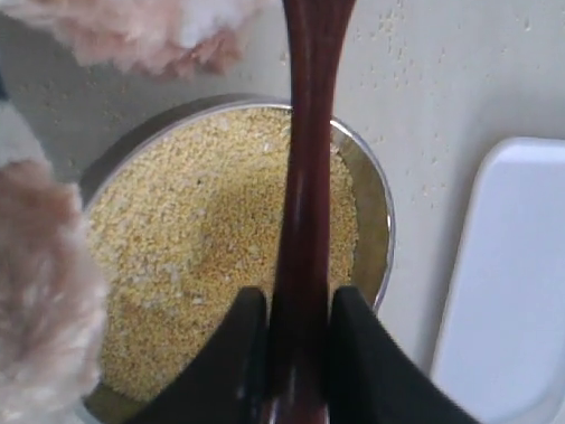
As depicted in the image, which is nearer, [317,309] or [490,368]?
[317,309]

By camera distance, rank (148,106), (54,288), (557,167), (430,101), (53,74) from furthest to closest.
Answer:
(557,167)
(430,101)
(148,106)
(53,74)
(54,288)

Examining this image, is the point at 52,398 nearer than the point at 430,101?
Yes

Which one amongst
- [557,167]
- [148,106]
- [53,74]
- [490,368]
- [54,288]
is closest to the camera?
[54,288]

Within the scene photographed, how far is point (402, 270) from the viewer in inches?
13.32

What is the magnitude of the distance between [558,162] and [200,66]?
312 mm

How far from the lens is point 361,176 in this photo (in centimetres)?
21.7

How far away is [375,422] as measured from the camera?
0.234ft

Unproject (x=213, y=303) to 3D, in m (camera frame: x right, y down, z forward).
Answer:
(-0.028, 0.037, 0.225)

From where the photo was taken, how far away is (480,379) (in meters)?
0.42

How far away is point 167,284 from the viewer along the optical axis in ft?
0.70

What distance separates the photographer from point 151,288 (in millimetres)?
207

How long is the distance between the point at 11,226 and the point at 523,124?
1.104 feet

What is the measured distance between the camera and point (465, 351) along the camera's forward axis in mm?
397

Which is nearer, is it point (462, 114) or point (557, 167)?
point (462, 114)

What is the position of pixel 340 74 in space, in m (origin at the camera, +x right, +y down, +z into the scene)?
(0.029, -0.068, 0.269)

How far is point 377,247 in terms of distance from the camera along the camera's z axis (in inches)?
9.07

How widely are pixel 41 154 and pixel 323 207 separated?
6.2cm

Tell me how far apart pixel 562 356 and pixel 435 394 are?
468 millimetres

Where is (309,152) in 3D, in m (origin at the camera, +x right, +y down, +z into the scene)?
(0.005, -0.011, 0.103)

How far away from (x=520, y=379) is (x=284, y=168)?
13.42 inches

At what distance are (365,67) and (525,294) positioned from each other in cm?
24.1

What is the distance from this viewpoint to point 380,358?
0.09 metres
